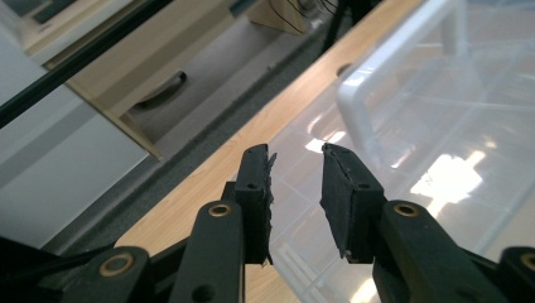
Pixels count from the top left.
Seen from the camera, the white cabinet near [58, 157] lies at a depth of 119 centimeters.
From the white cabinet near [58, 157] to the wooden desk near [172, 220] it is 104 centimeters.
